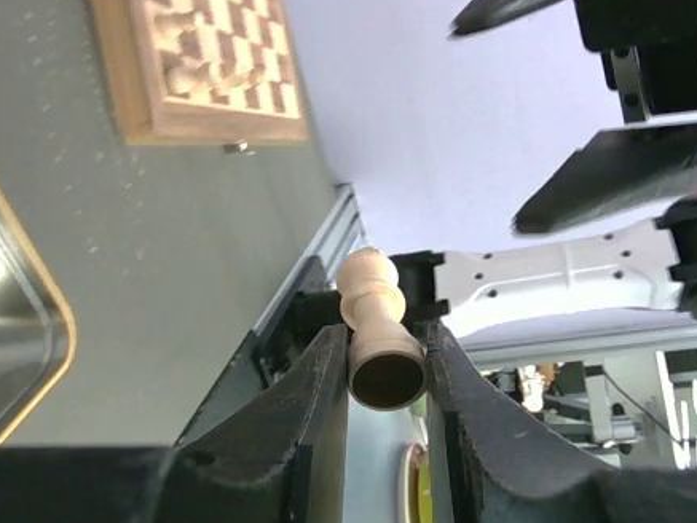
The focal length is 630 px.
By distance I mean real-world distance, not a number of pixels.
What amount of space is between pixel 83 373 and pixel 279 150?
36.2 cm

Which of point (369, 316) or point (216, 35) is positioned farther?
point (216, 35)

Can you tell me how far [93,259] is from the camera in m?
0.354

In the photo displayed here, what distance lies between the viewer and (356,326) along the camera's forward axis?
150mm

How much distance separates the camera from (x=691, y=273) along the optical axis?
1.522 ft

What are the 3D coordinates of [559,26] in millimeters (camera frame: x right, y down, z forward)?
(250, -280, 724)

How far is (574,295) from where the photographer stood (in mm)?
501

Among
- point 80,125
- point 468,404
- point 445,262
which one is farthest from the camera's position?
point 445,262

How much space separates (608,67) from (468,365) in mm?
175

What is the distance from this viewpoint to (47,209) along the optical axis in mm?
326

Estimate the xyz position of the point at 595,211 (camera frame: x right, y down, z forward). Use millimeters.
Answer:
(77, -16, 189)

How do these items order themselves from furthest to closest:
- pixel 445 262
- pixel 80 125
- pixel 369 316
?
pixel 445 262, pixel 80 125, pixel 369 316

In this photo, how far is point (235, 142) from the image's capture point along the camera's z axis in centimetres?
50.8

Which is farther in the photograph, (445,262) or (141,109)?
(445,262)

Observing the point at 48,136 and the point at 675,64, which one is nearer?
the point at 675,64

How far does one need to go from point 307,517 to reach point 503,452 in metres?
0.029

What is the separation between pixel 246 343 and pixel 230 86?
0.671ft

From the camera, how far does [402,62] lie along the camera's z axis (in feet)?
2.561

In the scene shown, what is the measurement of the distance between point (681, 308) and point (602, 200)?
1.168 ft

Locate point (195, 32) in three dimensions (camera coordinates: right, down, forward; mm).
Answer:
(-110, -164, 452)

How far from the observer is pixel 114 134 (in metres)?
0.387

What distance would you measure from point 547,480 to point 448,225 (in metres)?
0.825

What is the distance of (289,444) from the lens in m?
0.081
